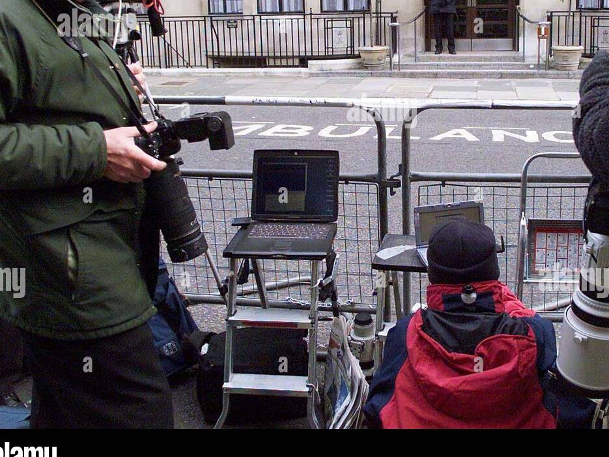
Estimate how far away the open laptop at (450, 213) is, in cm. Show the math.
Endpoints: (413, 220), (484, 220)
Physical span: about 32.5 cm
Apparent span = 484 - 413 = 71 px
Focal length: about 700 px
Depth = focal length * physical span / apparent span = 700 * 32.5 / 71 = 320.4 cm
